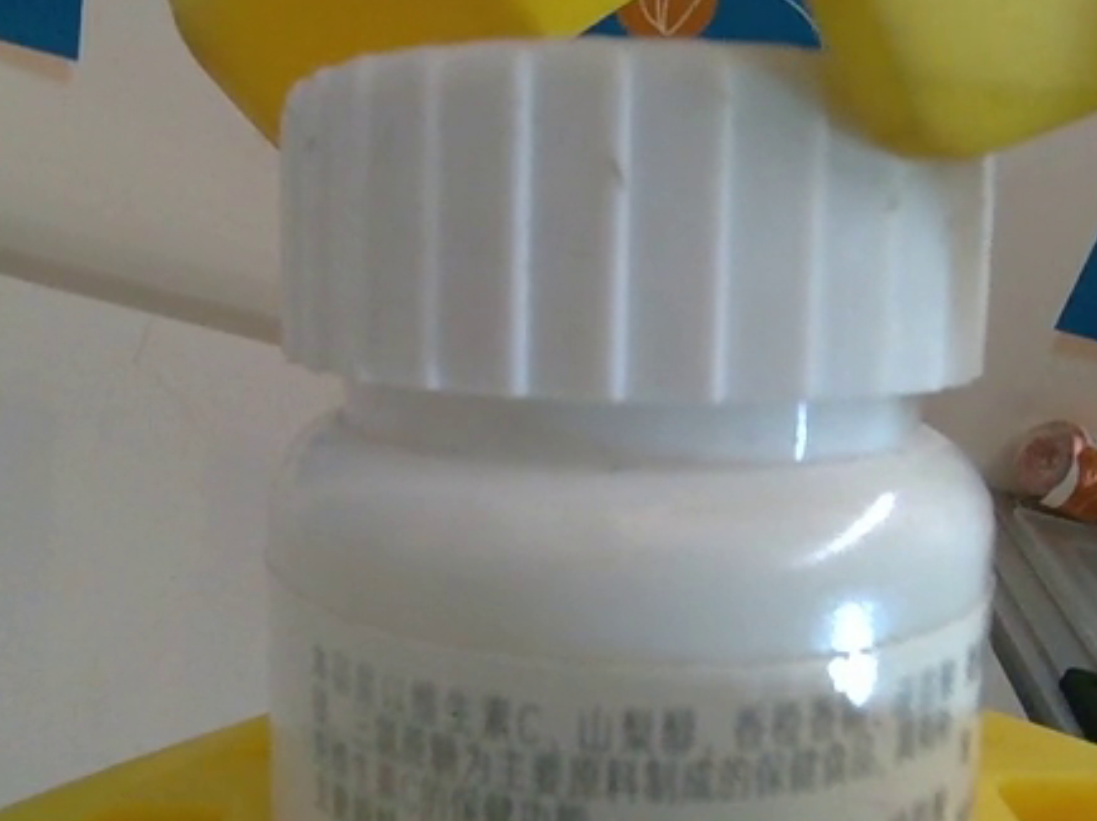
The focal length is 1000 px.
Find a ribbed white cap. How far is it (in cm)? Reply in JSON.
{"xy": [628, 221], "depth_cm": 5.3}
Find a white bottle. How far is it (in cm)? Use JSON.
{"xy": [628, 597], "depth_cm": 5.3}
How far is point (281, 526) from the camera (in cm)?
6.4
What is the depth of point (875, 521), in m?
0.06
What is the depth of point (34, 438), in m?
0.47
